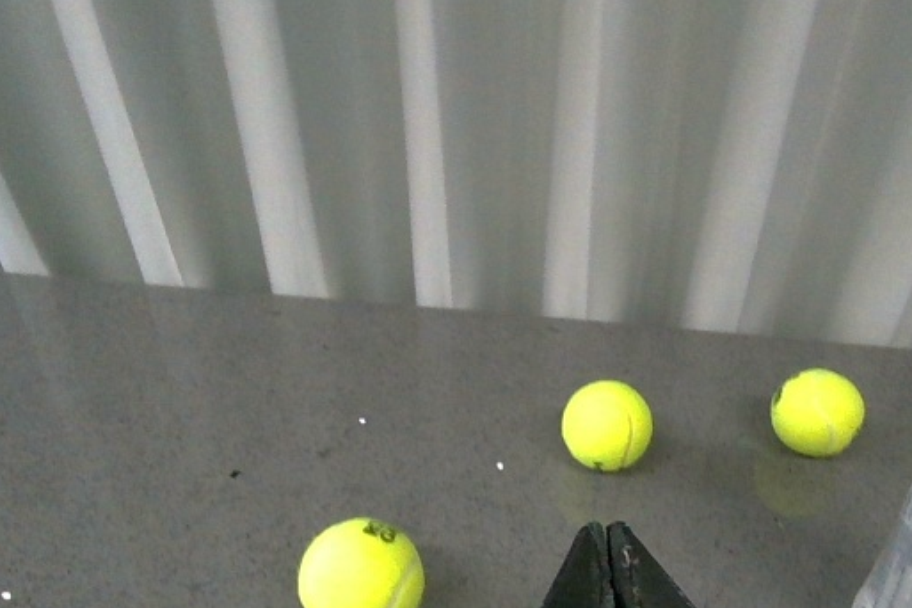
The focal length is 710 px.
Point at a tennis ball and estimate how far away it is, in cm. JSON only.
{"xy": [361, 571], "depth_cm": 37.1}
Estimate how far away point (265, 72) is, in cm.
62.2
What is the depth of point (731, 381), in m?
0.660
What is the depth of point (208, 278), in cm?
78.0
